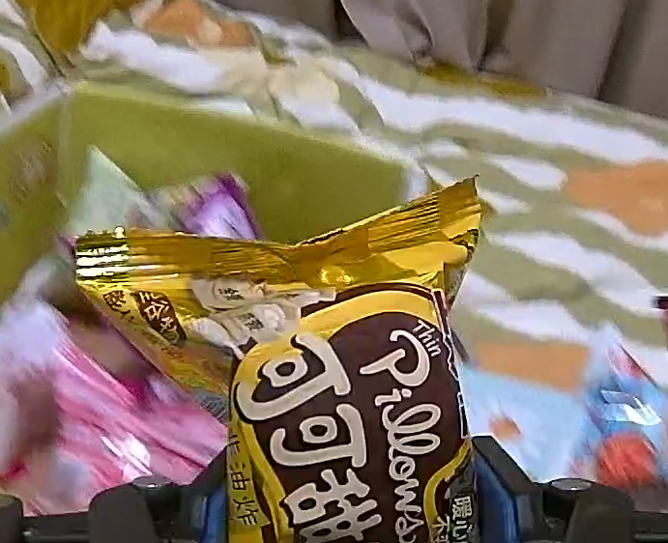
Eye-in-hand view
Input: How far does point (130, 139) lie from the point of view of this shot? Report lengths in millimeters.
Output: 450 mm.
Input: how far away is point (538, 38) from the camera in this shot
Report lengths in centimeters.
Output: 133.9 cm.
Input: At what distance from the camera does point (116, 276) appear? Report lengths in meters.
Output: 0.130 m.
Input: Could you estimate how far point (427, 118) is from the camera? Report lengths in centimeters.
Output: 115.4 cm.
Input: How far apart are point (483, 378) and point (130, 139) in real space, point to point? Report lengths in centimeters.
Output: 27.8 cm.
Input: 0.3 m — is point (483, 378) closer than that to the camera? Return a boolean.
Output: False
